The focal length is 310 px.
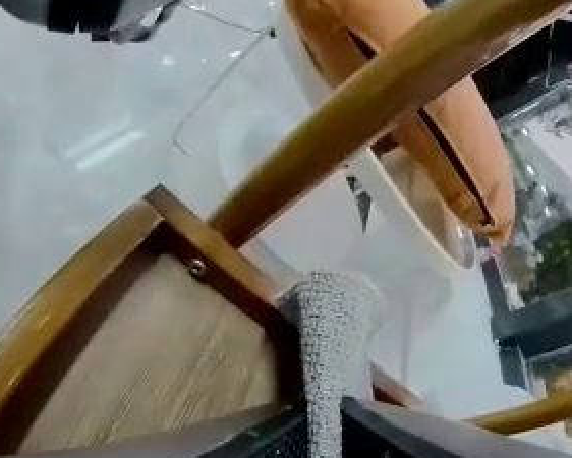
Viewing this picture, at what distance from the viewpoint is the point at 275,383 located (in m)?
0.12

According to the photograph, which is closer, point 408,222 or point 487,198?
point 408,222

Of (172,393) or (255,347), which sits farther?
(255,347)

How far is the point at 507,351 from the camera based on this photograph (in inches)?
23.74

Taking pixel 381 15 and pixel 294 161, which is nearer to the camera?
pixel 294 161

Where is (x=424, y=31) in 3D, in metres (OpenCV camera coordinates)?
(0.034, -0.051, 0.067)

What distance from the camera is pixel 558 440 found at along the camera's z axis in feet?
0.78

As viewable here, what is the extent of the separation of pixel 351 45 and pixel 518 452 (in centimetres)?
28.3

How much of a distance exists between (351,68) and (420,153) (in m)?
0.15

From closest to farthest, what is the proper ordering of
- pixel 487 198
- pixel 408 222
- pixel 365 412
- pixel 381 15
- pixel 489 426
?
pixel 365 412, pixel 489 426, pixel 381 15, pixel 408 222, pixel 487 198

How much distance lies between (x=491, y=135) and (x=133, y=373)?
1.488 ft

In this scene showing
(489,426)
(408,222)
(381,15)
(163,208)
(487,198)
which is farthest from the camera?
(487,198)

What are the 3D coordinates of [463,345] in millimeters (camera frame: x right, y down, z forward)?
(334, 220, 503)

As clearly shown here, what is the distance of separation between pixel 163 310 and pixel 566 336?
856mm

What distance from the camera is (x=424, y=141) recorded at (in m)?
0.33

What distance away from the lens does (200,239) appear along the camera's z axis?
113 mm

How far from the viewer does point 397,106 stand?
0.254 feet

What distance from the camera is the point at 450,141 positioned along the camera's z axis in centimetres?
32.0

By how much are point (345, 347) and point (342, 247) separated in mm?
644

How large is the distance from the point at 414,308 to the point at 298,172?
22.54 inches

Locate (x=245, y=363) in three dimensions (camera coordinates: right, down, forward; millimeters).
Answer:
(-17, 52, 115)

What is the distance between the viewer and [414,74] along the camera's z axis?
71mm

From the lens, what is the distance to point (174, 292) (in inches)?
4.32
